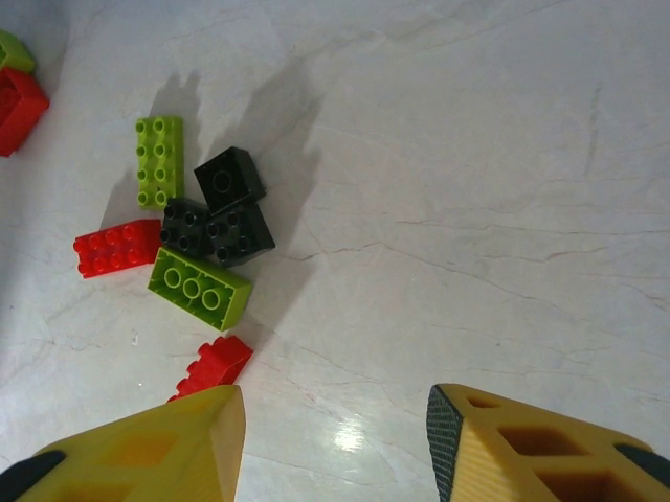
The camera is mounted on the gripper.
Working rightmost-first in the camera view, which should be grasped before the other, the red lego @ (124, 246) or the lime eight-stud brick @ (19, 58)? the red lego
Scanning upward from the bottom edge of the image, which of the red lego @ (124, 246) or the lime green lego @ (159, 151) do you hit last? the lime green lego
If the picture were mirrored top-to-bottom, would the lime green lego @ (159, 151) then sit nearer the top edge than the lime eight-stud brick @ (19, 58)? yes
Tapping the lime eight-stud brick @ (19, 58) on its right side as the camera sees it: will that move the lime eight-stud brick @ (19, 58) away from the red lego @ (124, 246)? yes
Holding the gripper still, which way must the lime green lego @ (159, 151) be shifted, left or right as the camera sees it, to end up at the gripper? right
